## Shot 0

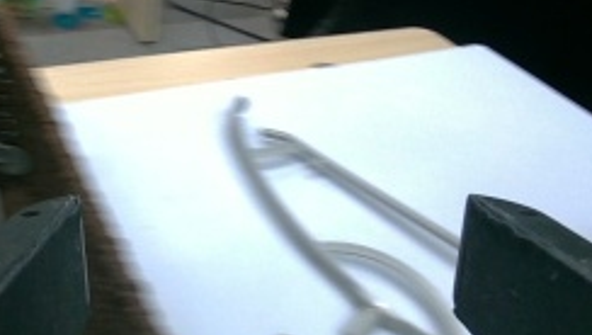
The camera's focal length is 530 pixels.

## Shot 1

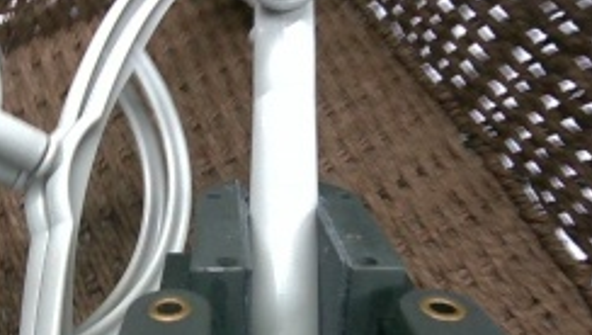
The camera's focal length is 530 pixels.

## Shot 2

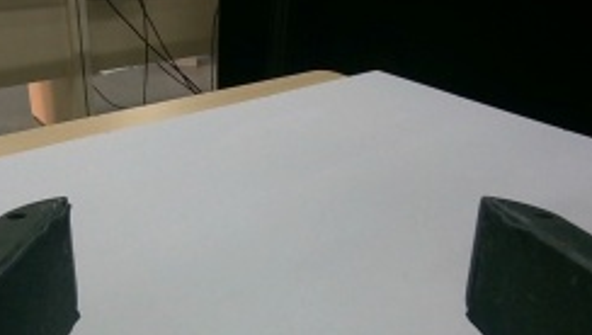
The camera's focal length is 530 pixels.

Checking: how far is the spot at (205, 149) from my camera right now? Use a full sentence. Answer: The camera depth at the spot at (205, 149) is 475 mm.
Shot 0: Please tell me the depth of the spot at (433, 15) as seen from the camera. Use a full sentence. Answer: From the lens, the spot at (433, 15) is about 1438 mm away.
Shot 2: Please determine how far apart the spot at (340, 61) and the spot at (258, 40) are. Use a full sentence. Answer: The segment joining the spot at (340, 61) and the spot at (258, 40) has a length of 297 mm.
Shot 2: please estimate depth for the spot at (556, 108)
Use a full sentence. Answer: The image puts the spot at (556, 108) at a depth of 1034 mm.
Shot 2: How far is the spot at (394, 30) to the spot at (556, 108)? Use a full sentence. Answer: Between the spot at (394, 30) and the spot at (556, 108), the distance is 419 mm.
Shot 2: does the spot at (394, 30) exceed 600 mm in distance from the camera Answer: Yep.
